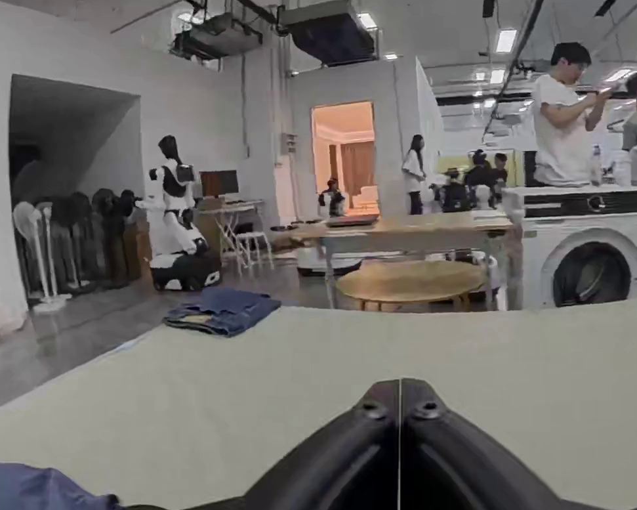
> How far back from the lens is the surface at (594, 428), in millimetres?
The estimated depth of the surface at (594, 428) from the camera is 371 millimetres.
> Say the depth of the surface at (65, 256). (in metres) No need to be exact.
The camera is separated from the surface at (65, 256) by 3.99 metres.
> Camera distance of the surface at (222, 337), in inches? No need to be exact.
Along the camera's viewing axis, the surface at (222, 337) is 35 inches out.
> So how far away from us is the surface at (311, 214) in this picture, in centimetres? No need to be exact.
The range from the camera to the surface at (311, 214) is 673 centimetres.
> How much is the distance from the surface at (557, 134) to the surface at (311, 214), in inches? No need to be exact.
A string stretched from the surface at (557, 134) to the surface at (311, 214) would measure 206 inches.
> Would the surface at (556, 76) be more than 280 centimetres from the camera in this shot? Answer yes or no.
no
